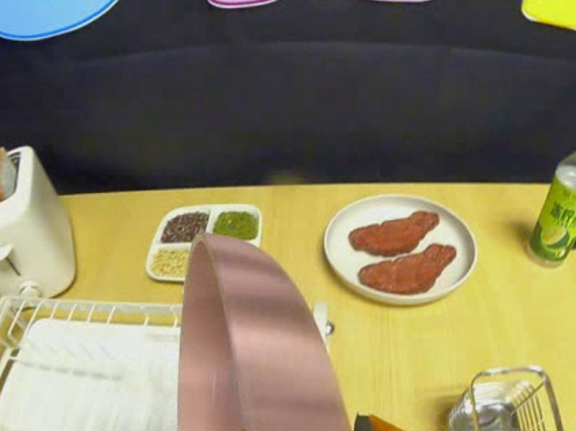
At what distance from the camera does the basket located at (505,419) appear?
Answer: About 0.350 m.
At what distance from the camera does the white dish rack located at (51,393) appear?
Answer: About 0.413 m.
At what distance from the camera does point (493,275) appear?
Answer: About 0.531 m.
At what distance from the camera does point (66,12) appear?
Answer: About 0.546 m.
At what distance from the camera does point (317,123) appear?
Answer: About 0.706 m.
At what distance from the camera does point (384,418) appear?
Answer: About 0.388 m.
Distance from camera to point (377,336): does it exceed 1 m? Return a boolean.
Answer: False
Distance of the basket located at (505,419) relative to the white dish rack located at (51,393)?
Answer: About 0.484 m.
